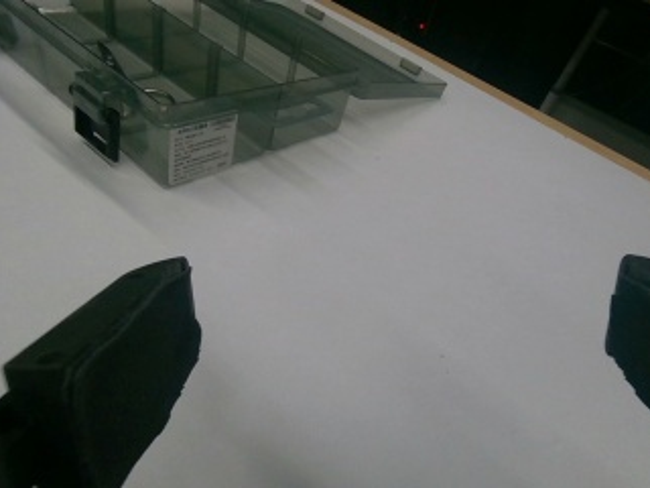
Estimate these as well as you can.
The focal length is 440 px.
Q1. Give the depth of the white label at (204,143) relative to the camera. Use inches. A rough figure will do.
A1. 8 inches

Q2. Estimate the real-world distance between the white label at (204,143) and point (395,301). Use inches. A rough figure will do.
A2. 4 inches

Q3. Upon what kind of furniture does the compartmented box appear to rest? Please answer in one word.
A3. Table

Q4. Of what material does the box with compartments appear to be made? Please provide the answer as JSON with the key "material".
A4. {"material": "plastic"}

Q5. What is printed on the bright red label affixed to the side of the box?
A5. The label on the box is white rather than red, and its small printed text is not clearly legible.

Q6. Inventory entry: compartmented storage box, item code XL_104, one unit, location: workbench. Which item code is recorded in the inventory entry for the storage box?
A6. The recorded item code is XL_104.

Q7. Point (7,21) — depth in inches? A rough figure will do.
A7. 9 inches

